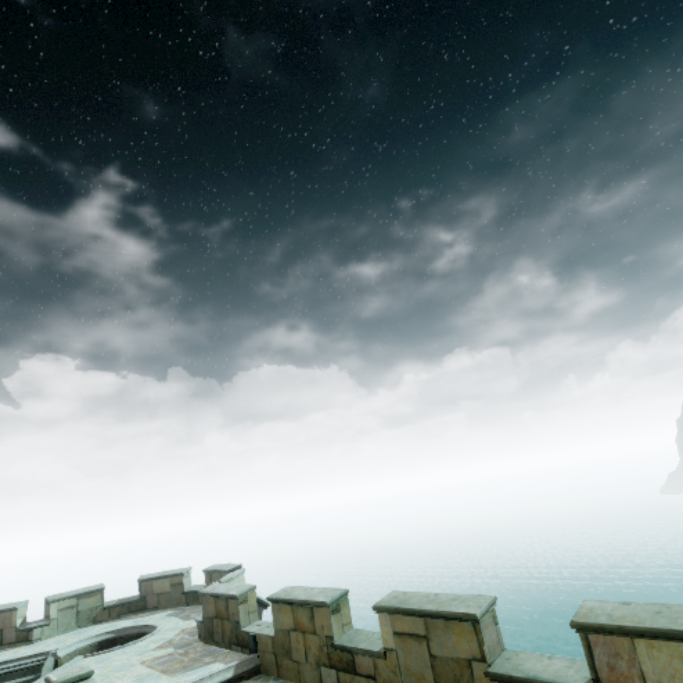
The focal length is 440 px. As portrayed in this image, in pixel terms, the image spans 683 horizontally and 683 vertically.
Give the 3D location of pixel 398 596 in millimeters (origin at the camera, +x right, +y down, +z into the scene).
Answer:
(1099, 5104, 8480)

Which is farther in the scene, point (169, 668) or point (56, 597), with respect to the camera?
point (56, 597)

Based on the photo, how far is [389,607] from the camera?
8100 millimetres

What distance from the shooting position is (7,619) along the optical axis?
1704 cm

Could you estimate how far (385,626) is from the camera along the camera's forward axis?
26.9 ft

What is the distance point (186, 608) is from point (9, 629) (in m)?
6.79

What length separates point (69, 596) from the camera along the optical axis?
59.9ft

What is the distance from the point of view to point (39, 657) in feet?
48.3

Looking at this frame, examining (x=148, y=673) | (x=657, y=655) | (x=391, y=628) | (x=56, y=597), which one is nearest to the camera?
(x=657, y=655)

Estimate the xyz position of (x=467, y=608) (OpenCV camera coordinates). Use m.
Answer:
(2.06, 4.49, 7.14)

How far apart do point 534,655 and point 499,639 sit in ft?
1.85

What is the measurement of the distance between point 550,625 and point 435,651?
89.4 m

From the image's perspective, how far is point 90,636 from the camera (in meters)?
16.2

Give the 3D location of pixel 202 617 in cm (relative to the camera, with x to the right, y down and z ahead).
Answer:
(-431, 868, 1320)

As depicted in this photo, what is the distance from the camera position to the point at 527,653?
6.81 meters

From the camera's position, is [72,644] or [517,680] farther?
[72,644]

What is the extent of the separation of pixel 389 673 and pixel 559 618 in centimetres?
9074

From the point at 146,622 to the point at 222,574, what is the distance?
3.38m

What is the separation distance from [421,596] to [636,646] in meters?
3.65

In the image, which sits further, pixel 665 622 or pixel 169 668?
pixel 169 668

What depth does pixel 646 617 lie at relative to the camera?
5530mm

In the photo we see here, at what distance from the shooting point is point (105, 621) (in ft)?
61.5

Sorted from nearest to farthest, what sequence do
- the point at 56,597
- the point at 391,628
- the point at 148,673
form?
the point at 391,628, the point at 148,673, the point at 56,597
